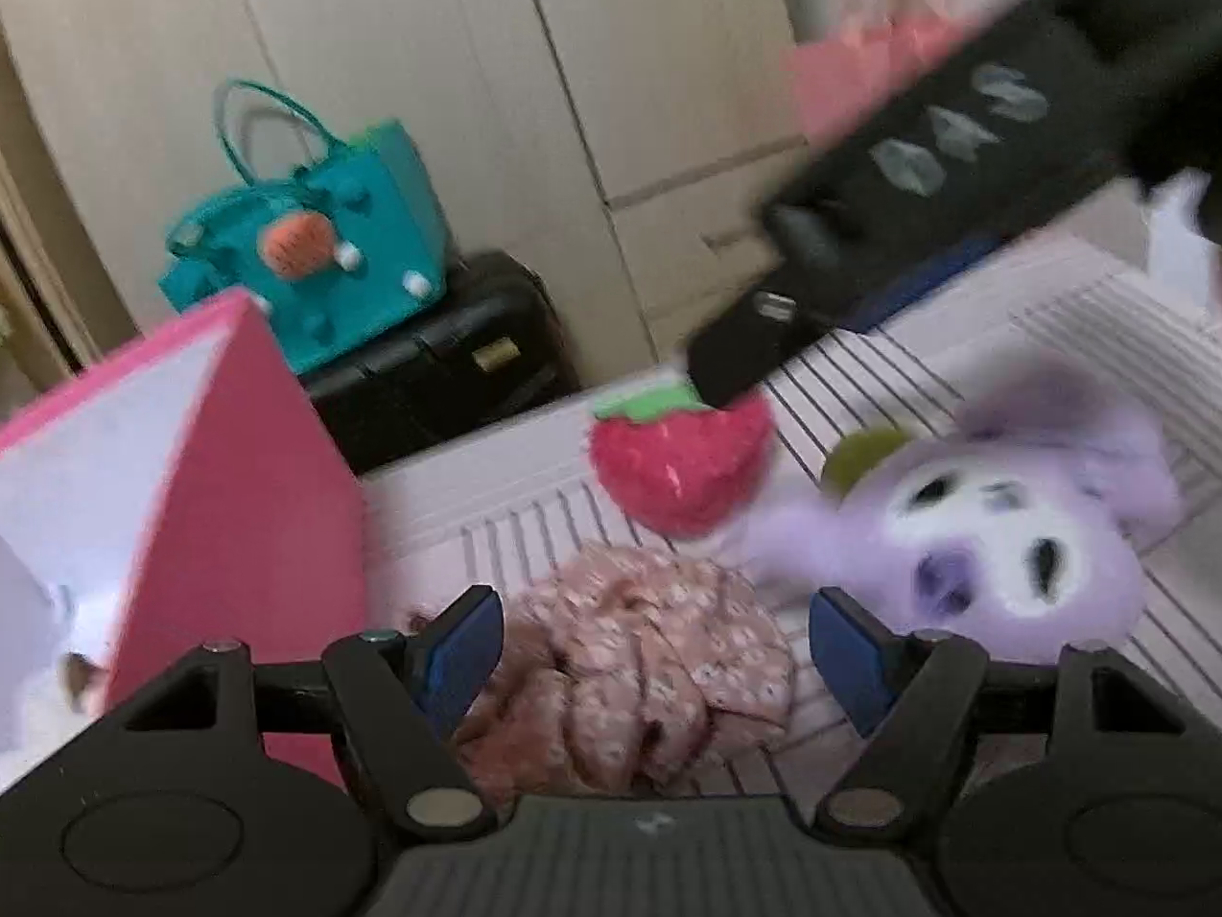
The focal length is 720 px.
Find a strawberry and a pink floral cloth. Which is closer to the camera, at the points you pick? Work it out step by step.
Strawberry: at (680, 460), depth: about 22.4 cm
Pink floral cloth: at (651, 676), depth: about 16.3 cm
Compare the depths: 16.3 < 22.4
Closer: pink floral cloth
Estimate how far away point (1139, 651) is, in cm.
15.7
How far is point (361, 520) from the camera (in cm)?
29.9
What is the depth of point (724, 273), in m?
1.086
